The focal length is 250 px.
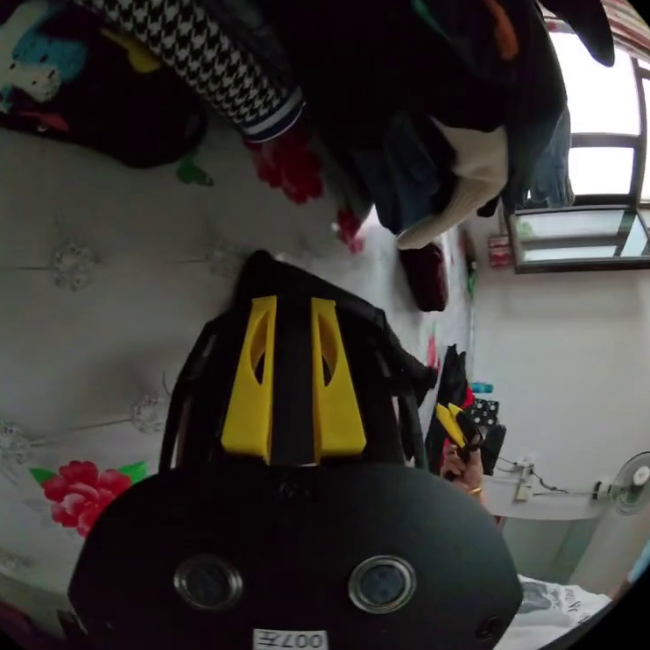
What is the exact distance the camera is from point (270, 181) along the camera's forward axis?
288 mm

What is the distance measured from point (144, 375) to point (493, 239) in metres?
2.717

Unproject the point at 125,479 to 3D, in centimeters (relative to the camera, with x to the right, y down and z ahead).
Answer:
(-18.2, 15.3, 15.8)

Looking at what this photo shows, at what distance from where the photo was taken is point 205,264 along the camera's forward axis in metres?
0.226

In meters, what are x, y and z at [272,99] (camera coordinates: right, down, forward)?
(-0.044, -0.207, 0.163)

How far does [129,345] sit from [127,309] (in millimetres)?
31

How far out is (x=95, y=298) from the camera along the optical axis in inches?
5.71

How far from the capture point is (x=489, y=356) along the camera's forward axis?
6.625 feet

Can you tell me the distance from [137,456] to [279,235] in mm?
304

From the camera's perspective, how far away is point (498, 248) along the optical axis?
6.568 feet

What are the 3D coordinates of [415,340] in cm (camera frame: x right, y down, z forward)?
(29.2, 5.2, 77.1)

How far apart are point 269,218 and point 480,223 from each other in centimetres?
239.4

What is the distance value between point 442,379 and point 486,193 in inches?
39.93

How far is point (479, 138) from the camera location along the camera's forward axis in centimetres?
22.4

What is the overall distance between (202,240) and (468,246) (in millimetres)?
2588

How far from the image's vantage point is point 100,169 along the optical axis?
12.8cm

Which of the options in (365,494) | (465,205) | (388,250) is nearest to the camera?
(365,494)

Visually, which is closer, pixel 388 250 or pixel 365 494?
pixel 365 494

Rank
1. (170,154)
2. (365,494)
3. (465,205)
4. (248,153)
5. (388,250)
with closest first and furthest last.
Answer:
(365,494) < (170,154) < (248,153) < (465,205) < (388,250)

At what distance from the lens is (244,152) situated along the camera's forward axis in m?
0.250

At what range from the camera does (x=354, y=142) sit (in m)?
0.295

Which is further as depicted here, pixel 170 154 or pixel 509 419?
pixel 509 419

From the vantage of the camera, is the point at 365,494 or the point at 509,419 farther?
the point at 509,419
